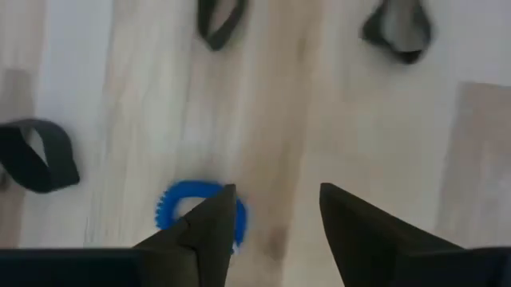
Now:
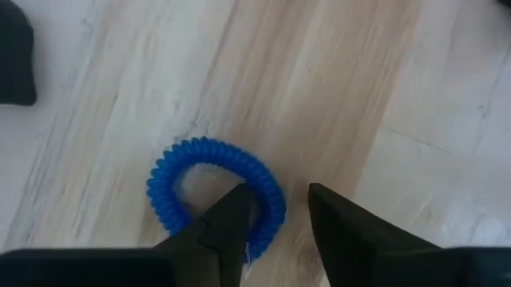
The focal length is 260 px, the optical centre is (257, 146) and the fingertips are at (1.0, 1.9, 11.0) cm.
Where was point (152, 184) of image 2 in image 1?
[159, 218]
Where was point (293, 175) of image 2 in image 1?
[249, 195]
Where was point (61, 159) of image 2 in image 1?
[102, 213]
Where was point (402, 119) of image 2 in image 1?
[317, 142]
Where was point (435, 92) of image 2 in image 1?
[337, 119]
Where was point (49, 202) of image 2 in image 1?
[100, 242]
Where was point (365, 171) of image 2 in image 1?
[298, 184]
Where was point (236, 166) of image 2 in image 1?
[209, 194]
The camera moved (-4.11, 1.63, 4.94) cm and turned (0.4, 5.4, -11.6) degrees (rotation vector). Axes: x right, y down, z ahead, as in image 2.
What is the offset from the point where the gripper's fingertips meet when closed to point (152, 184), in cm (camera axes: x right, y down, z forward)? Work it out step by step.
In image 1: (159, 218)
Lens distortion: small
Without the rotation = (159, 218) rotated by (-0.4, -5.4, 11.6) degrees = (116, 198)
Shift in x = 116 - 152 = -36 px
Pixels from centre = 116 - 257 = -141 px
Depth = (focal length × move right - pixels from centre × move ahead) / shift = (260 × (-4.11) - (-141) × 4.94) / (-36) = (-1068.6 - (-696.54)) / (-36) = -372.06 / (-36) = 10.3 cm
Right of the camera = (x - centre x) × depth / focal length = (152 - 257) × 10.3 / 260 = -4.2 cm
Down from the camera = (y - centre y) × depth / focal length = (184 - 146) × 10.3 / 260 = 1.5 cm
Offset = (right, down, depth) - fingertips = (-4.2, 1.5, 10.3) - (1.0, 1.9, 11.0) = (-5.2, -0.4, -0.7) cm
Between the fingers? no
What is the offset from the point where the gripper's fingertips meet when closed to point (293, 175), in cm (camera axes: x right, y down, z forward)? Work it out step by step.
In image 1: (249, 195)
Lens distortion: small
Without the rotation = (249, 195) rotated by (-0.4, -5.4, 11.6) degrees = (214, 192)
Shift in x = 214 - 293 = -79 px
Pixels from centre = 214 - 257 = -43 px
Depth = (focal length × move right - pixels from centre × move ahead) / shift = (260 × (-4.11) - (-43) × 4.94) / (-79) = (-1068.6 - (-212.42)) / (-79) = -856.18 / (-79) = 10.8 cm
Right of the camera = (x - centre x) × depth / focal length = (293 - 257) × 10.8 / 260 = 1.5 cm
Down from the camera = (y - centre y) × depth / focal length = (175 - 146) × 10.8 / 260 = 1.2 cm
Offset = (right, down, depth) - fingertips = (1.5, 1.2, 10.8) - (1.0, 1.9, 11.0) = (0.5, -0.7, -0.2) cm
Between the fingers? yes
